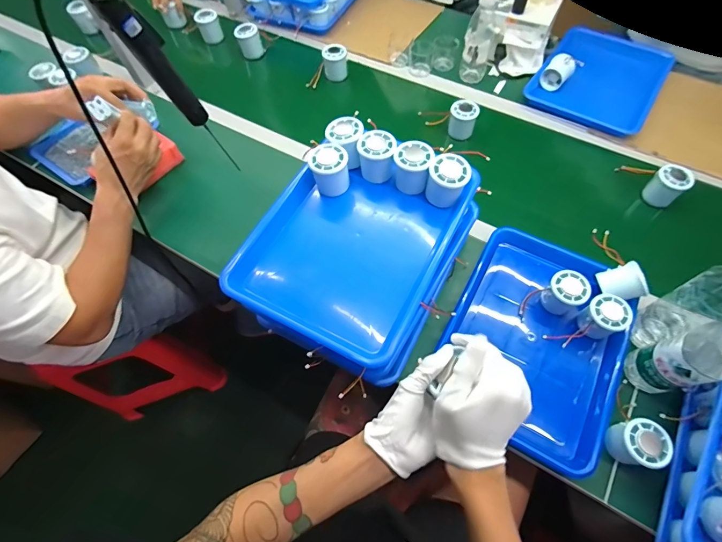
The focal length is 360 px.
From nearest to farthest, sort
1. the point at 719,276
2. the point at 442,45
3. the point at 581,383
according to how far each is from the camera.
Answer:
the point at 719,276 < the point at 581,383 < the point at 442,45

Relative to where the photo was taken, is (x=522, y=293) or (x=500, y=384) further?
(x=522, y=293)

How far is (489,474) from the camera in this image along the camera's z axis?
12.46 inches

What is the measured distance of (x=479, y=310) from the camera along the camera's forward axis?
58.3 centimetres

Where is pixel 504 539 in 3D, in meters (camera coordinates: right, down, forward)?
(0.127, 0.236, 0.303)

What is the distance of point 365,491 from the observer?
13.66 inches

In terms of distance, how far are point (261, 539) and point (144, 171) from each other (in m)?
0.621

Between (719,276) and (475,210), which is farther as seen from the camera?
(475,210)

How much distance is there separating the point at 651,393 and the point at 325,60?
3.038 ft

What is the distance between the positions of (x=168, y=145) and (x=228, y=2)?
0.569m

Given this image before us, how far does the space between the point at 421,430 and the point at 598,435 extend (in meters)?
0.291

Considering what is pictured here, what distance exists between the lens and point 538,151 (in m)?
0.997

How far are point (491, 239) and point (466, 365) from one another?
368 mm

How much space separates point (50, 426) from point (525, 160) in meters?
1.788

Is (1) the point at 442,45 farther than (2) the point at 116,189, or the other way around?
(1) the point at 442,45

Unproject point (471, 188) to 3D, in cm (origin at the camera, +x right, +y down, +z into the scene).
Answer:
(16.2, -11.9, 52.0)

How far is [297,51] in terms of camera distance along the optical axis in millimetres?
1031

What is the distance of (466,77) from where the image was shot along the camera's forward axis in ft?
2.863

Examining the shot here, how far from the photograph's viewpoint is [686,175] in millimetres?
633

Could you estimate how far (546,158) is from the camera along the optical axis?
990mm

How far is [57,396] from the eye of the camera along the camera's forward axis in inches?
50.23

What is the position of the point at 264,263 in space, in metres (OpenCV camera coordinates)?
(-0.136, -0.010, 0.520)

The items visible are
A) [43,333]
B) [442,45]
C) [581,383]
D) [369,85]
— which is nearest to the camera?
[581,383]
